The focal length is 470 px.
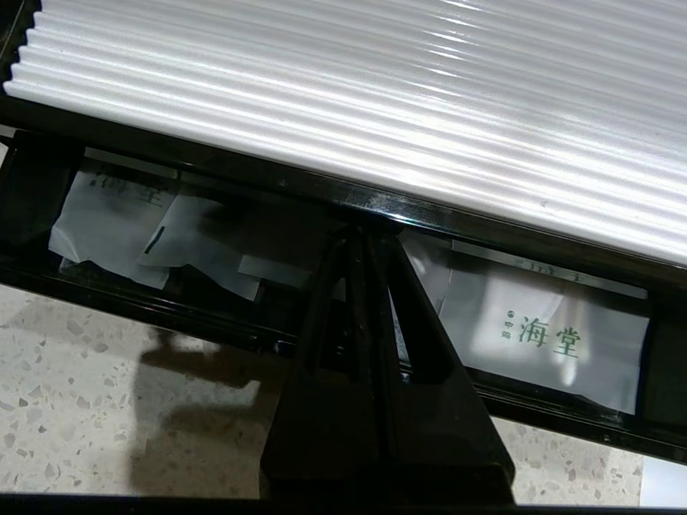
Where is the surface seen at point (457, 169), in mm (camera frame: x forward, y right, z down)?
(114, 28, -21)

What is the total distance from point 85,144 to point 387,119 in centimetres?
7.4

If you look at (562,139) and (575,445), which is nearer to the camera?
(562,139)

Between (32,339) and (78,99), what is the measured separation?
0.10m

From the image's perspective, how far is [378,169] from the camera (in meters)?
0.11

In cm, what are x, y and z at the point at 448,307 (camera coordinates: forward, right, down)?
(15.4, 3.4, 1.7)

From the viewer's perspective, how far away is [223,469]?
157 mm

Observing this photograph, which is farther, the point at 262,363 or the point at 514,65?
the point at 262,363

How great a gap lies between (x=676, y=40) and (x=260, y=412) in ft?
0.55

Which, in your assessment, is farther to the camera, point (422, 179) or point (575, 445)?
point (575, 445)

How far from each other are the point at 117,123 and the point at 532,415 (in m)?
0.14

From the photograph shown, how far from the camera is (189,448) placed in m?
0.16

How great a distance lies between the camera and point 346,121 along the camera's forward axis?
0.375 ft

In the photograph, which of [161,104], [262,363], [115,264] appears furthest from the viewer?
[262,363]

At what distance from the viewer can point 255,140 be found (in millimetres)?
111

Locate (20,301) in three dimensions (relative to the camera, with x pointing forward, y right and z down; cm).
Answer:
(16.1, -11.7, 1.6)

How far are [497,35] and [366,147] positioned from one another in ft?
0.16

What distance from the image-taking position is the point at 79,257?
0.446 feet

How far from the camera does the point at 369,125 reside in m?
0.12

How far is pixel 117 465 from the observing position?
0.503 feet

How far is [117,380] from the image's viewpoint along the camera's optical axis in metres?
0.16

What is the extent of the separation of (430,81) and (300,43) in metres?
0.03

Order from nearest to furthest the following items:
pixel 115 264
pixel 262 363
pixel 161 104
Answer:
pixel 161 104, pixel 115 264, pixel 262 363
